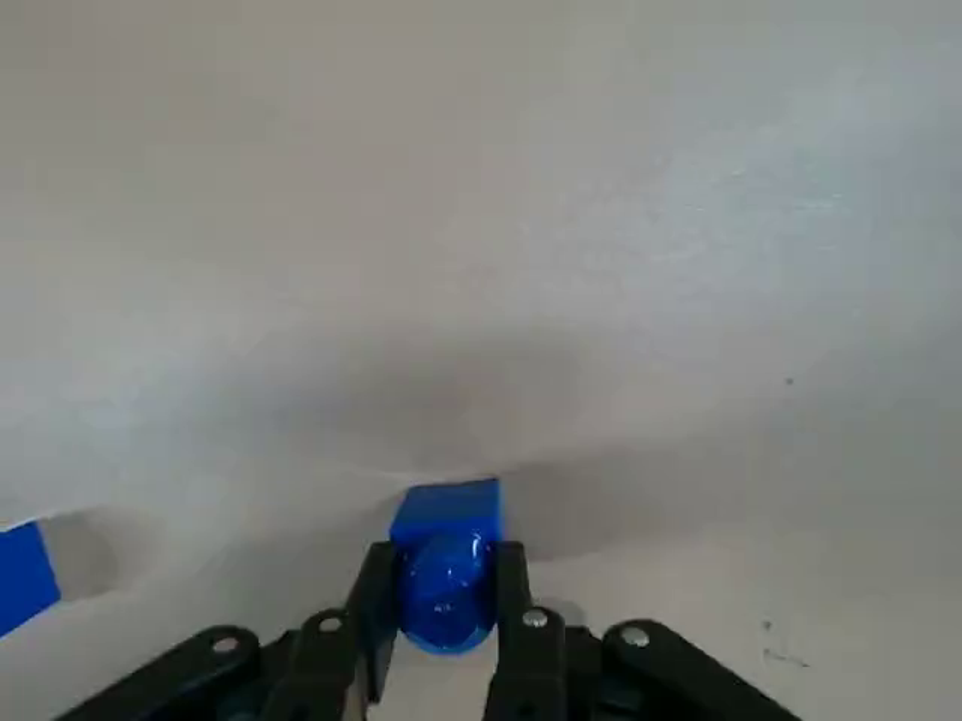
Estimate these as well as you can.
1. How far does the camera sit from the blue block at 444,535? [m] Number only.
0.154
